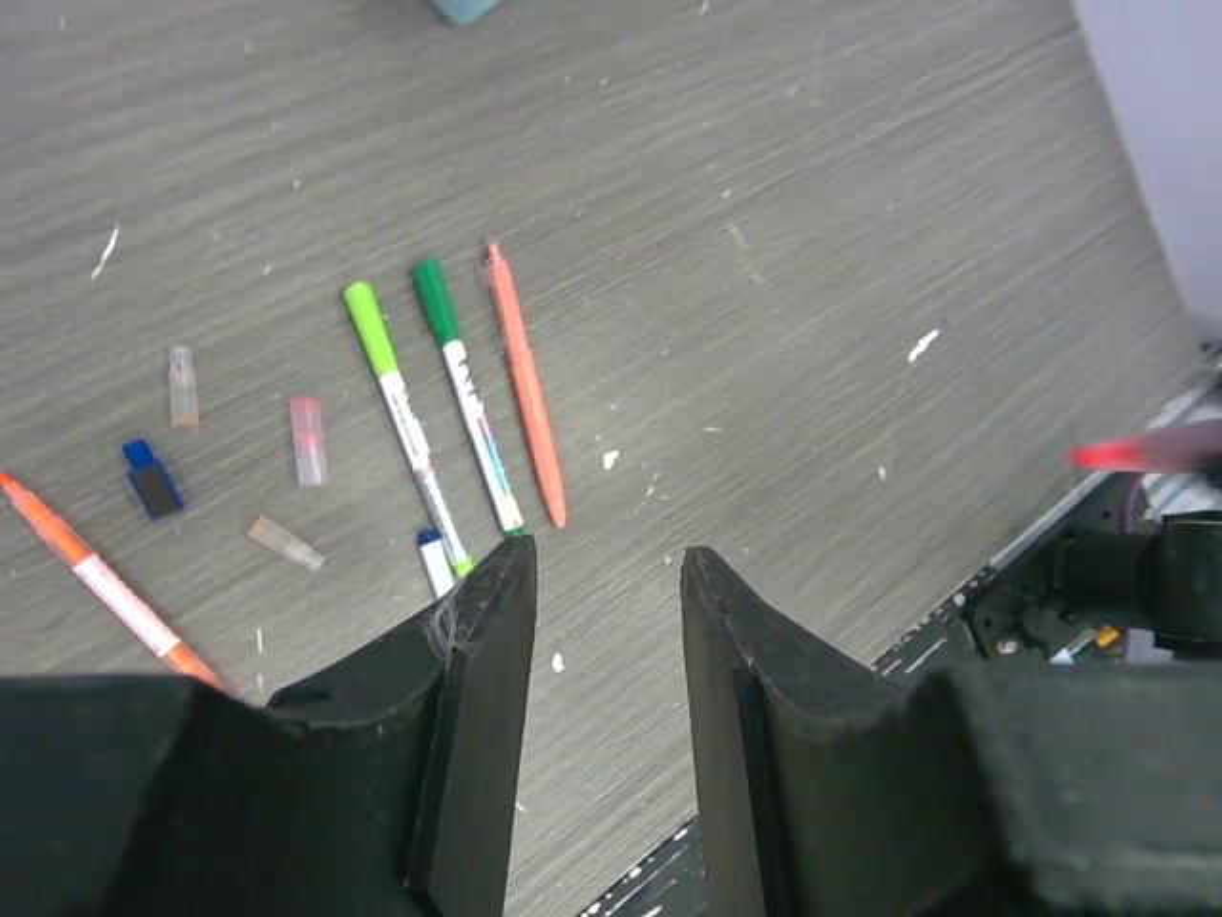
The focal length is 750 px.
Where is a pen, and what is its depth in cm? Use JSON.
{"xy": [524, 367], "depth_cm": 36.6}
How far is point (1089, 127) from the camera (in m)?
0.567
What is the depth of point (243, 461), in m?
0.322
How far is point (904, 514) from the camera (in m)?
0.471
